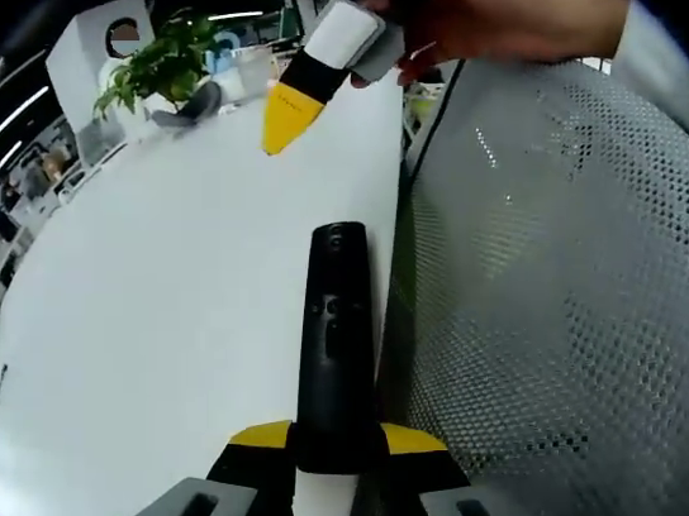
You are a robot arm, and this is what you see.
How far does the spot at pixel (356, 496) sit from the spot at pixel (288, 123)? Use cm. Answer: 18.3
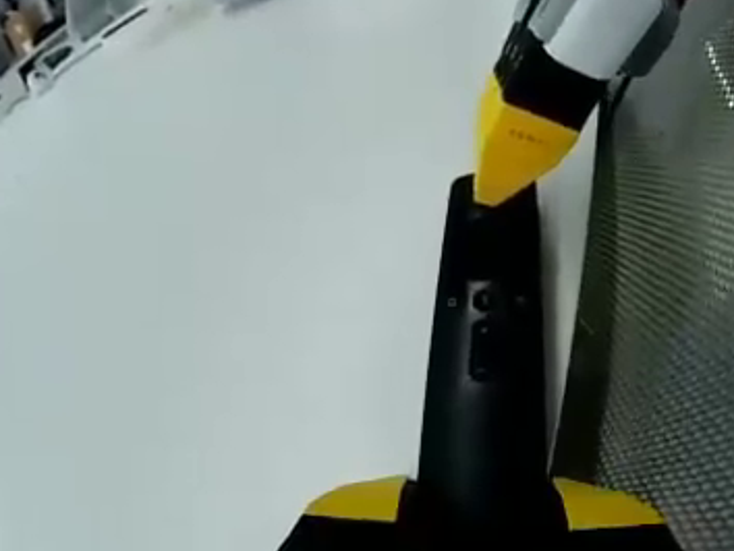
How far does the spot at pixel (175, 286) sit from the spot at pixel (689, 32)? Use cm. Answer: 29.4
